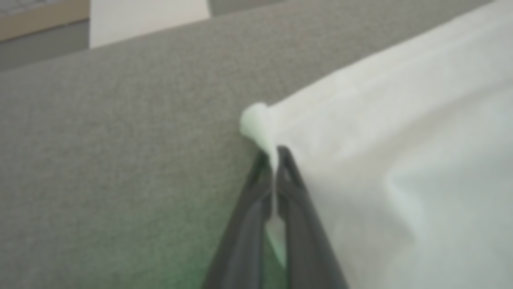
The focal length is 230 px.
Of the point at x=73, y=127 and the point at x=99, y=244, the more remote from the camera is the point at x=73, y=127.
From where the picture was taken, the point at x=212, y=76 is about 12.1 centimeters away.
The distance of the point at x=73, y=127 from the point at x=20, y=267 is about 6.7 centimeters.
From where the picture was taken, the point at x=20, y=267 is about 9.9 centimeters away.
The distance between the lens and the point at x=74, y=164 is 10.9 centimeters.
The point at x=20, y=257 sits 10.0 centimeters from the camera.
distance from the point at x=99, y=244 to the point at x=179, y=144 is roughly 5.2 centimeters
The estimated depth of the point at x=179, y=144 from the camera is 10.8 centimeters.
